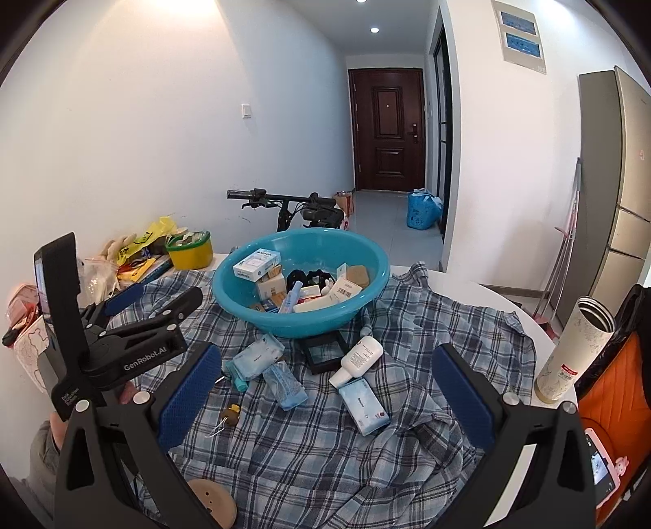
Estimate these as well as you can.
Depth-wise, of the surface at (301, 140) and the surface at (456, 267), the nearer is the surface at (456, 267).
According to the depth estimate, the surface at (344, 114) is 315.4 cm from the camera.
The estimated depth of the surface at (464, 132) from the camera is 114.1 cm.
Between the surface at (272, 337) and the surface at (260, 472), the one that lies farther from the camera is the surface at (272, 337).
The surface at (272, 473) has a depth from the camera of 23.2 cm.
